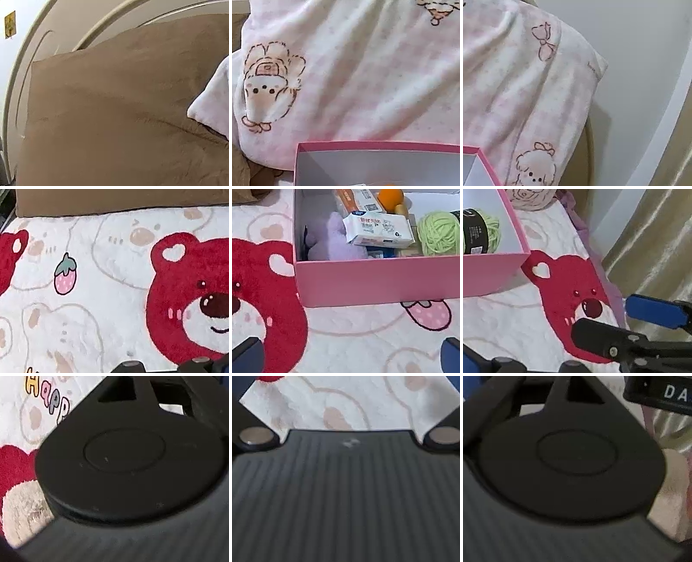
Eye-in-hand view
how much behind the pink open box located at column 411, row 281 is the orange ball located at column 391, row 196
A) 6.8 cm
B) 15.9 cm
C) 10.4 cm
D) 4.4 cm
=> C)
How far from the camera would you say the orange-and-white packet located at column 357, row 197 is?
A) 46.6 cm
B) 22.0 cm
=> A)
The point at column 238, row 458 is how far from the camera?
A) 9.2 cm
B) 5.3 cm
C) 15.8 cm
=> B)
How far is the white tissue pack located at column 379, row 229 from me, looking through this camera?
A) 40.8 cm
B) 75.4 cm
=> A)
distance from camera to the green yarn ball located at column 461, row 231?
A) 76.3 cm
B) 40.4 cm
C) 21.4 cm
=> B)
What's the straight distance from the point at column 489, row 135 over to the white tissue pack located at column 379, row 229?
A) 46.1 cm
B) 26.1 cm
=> B)
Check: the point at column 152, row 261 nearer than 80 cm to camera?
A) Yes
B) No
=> A)
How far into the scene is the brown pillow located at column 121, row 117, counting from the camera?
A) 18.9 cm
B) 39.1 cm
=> B)
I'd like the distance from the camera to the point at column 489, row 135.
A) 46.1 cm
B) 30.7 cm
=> A)
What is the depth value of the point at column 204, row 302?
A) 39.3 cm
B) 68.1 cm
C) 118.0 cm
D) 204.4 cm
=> A)
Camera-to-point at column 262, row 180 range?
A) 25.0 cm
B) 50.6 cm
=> B)
